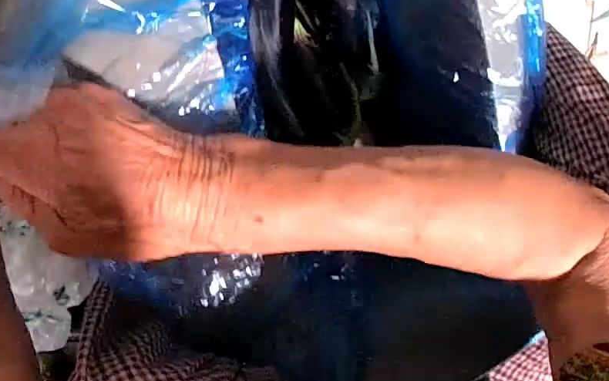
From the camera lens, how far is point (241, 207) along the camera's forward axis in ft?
0.636

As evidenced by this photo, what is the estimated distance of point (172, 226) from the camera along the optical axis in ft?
0.618

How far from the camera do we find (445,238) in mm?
209

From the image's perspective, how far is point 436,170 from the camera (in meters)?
0.212

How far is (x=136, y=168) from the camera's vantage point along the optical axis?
18.1 cm

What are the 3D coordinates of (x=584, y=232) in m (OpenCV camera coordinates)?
(0.142, 0.019, 0.208)

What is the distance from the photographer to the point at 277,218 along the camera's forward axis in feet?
0.646

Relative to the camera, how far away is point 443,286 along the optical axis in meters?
0.300

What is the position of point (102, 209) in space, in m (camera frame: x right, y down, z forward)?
(-0.080, 0.007, 0.175)

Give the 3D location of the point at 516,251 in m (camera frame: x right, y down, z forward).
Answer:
(0.103, 0.028, 0.211)

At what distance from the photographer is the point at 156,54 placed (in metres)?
0.236

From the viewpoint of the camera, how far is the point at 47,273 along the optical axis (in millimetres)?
304
